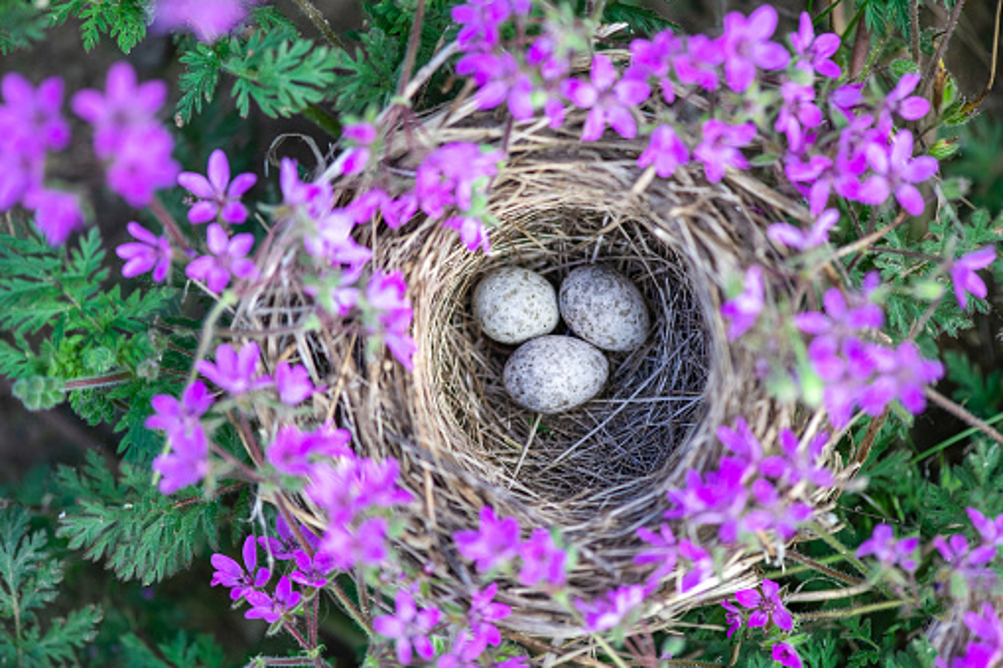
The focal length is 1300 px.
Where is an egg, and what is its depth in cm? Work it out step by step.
Location: (554, 373)
Endpoints: (505, 381), (607, 367)
Size in pixels = √((607 - 505)² + (381 - 367)²) = 103 px
Real size ≈ 2.2 cm
Distance from the camera = focal length × real size / size in pixels = 1300 × 2.2 / 103 = 27.8 cm
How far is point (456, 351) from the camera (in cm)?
27.9
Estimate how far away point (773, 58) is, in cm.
22.0
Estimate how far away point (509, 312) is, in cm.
27.3
